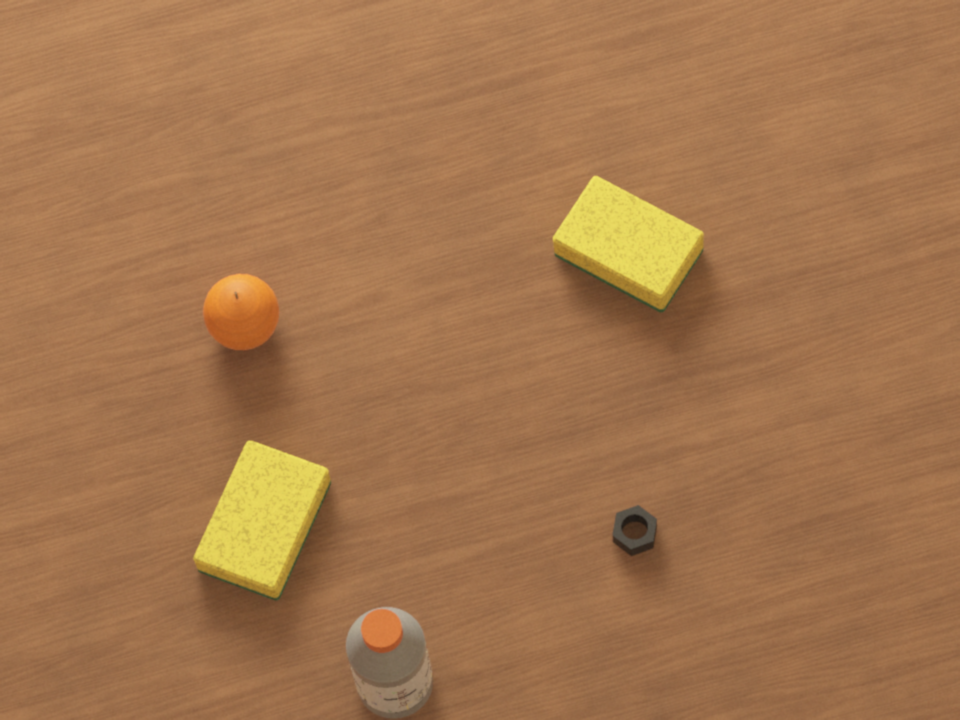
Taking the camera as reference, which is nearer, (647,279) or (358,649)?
(358,649)

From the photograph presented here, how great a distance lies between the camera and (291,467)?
2.876 m

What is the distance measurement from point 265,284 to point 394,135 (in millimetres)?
183

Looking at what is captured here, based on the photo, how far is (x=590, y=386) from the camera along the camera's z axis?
2.918 m

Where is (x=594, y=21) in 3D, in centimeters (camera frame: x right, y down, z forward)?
(9.5, -28.0, 304.6)

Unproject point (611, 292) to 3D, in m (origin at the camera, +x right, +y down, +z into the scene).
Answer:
(0.105, -0.054, 2.949)

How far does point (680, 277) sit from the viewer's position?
2.931 m

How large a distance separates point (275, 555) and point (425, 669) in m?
0.162

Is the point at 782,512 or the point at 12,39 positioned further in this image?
the point at 12,39

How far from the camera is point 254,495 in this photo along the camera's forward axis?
112.95 inches

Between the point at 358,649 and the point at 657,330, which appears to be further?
the point at 657,330

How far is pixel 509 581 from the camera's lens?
2.858 m

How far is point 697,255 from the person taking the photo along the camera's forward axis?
2947 millimetres

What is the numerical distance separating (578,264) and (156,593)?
427 millimetres

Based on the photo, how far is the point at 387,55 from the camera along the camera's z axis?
3045 millimetres

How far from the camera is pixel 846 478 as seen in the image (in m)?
2.876

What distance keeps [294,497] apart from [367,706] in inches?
6.89
